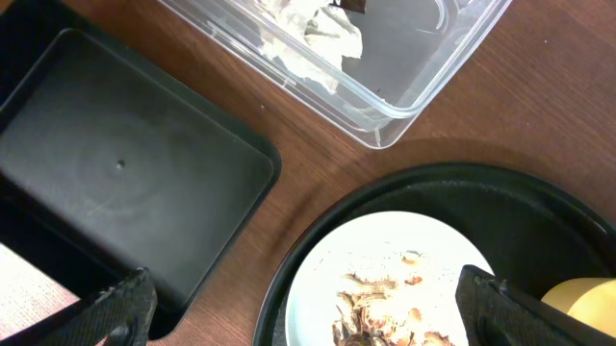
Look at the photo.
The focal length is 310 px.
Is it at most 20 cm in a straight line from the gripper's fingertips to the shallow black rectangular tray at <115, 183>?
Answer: Nope.
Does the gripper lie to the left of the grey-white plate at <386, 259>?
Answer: Yep.
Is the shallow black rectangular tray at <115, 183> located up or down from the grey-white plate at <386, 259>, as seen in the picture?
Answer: Up.
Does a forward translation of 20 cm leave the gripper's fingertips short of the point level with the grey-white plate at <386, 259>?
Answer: Nope.
